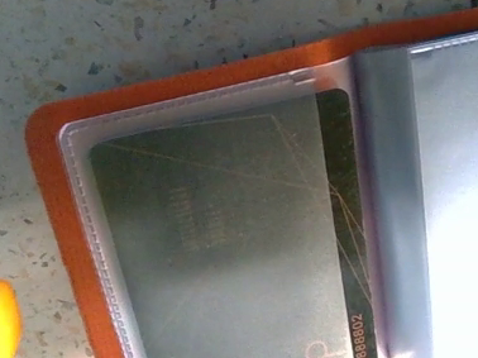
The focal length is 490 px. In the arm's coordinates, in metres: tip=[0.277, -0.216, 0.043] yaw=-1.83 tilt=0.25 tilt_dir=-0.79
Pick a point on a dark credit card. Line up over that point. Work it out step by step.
Dark credit card: at (228, 294)
Going straight down, the gripper lands at: (250, 264)
Offset right in the picture ≈ -0.004 m
Offset up in the picture ≈ -0.007 m
Picture right, in the arm's axes = (cos(yaw), sin(yaw)) = (cos(-1.83), sin(-1.83)) = (-0.256, -0.967)
Picture up, in the arm's axes = (-sin(yaw), cos(yaw)) = (0.967, -0.256)
Move = offset right * picture right + offset up * picture up = -0.004 * (-0.256, -0.967) + (-0.007) * (0.967, -0.256) = (-0.006, 0.006) m
New position = tip + move = (0.277, -0.216) + (-0.006, 0.006) = (0.271, -0.210) m
Length of the move = sqrt((-0.006)^2 + 0.006^2) = 0.008 m
Lined up before the move (within 0.02 m)? 0.008 < 0.02, so yes
